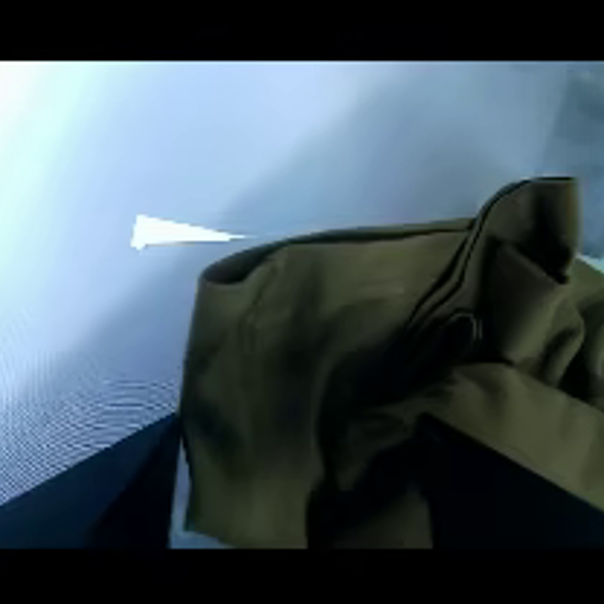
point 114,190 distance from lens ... 4.6 in.
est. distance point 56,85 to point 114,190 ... 0.7 in.
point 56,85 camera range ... 4.2 in.
